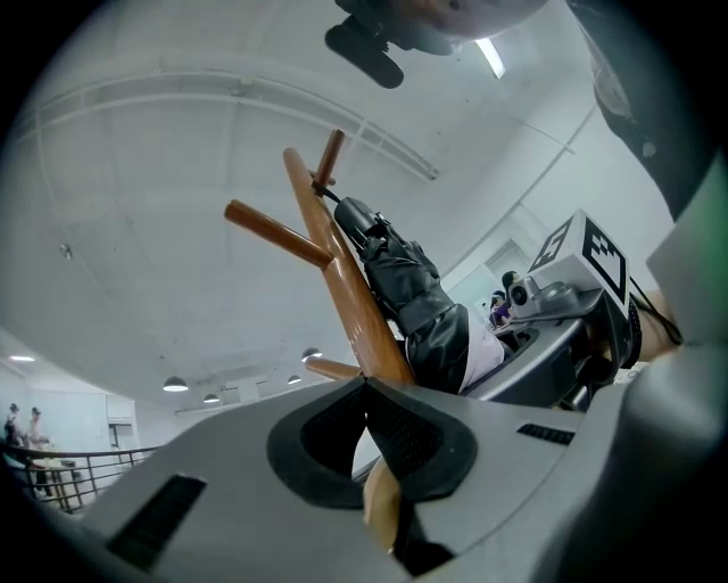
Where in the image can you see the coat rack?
(348, 296)

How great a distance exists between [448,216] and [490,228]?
2.249 ft

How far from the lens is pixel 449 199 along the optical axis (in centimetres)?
238.7

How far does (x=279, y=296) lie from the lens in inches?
136.71

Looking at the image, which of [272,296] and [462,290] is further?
[462,290]

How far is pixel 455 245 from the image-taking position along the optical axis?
7.976 feet

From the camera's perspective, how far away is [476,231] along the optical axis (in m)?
2.177

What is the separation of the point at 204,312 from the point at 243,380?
12.413 feet

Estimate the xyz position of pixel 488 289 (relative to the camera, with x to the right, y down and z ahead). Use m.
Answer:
(3.120, -0.089, 3.761)

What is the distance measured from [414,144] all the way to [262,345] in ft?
18.855

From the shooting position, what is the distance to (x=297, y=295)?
146.34 inches

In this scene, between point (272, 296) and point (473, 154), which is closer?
point (473, 154)

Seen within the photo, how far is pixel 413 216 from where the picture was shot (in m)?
2.905

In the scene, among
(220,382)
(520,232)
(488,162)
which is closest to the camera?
(488,162)

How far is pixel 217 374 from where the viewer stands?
4.365m

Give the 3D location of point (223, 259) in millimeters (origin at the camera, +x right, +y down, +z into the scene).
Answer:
(-2187, -535, 2218)

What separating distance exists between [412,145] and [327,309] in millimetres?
3881

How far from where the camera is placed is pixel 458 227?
235.7 cm
